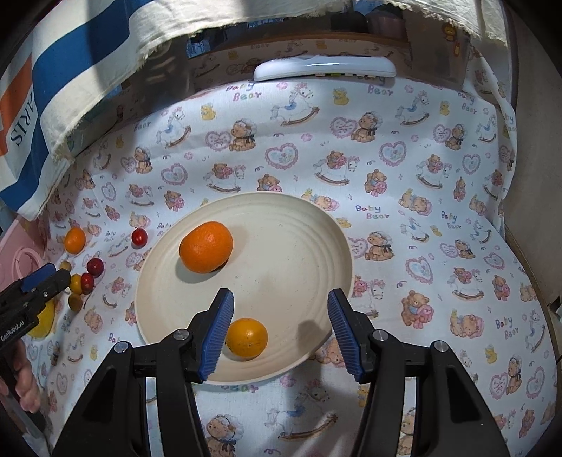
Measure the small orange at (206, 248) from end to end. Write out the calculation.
True size ~ 3.9 cm
Opposite edges: (194, 229), (219, 267)
Size in the image = sqrt((219 - 194)**2 + (267 - 229)**2) = 45 px
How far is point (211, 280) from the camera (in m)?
0.187
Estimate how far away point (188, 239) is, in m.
0.172
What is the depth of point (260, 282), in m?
0.180
